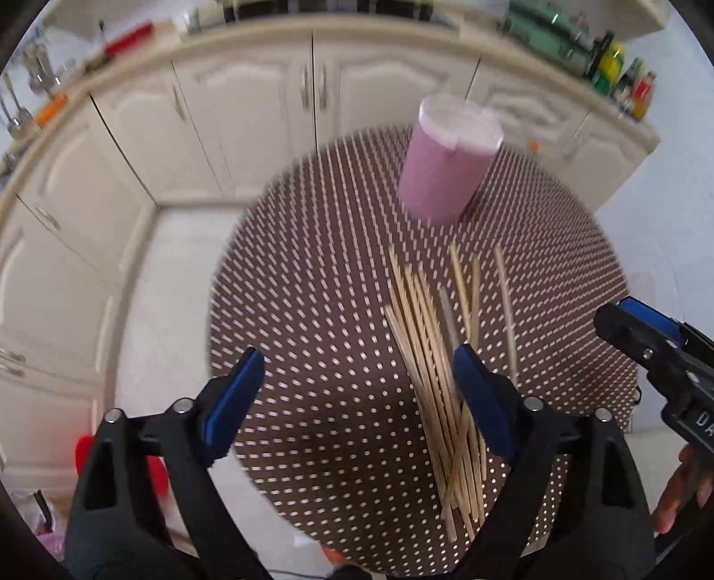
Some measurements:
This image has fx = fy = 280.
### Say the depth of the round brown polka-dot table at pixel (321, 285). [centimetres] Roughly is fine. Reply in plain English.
The round brown polka-dot table at pixel (321, 285) sits 25 cm from the camera.

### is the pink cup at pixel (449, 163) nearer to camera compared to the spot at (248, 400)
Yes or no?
no

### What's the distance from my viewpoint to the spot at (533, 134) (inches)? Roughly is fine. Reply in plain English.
The spot at (533, 134) appears at a camera distance of 25 in.

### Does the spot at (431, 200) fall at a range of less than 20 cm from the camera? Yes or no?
no

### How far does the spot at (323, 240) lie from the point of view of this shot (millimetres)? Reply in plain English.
Measured from the camera, the spot at (323, 240) is 267 mm away.

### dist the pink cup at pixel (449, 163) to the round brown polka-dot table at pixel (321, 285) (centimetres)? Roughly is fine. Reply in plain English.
The Euclidean distance from the pink cup at pixel (449, 163) to the round brown polka-dot table at pixel (321, 285) measures 16 cm.

